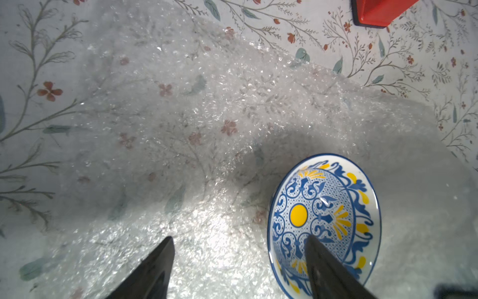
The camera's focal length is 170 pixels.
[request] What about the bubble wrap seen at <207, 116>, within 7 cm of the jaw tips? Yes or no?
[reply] No.
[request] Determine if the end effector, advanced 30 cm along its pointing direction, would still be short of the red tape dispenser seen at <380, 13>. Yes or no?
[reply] No.
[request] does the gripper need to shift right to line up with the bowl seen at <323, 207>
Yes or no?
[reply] Yes.
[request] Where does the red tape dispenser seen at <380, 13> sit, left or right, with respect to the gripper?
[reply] Right.
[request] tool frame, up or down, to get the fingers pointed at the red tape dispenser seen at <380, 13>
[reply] Up.
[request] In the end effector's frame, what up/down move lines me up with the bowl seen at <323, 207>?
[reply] Down: 54 mm.
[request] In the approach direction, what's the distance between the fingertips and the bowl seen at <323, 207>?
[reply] Roughly 80 mm.
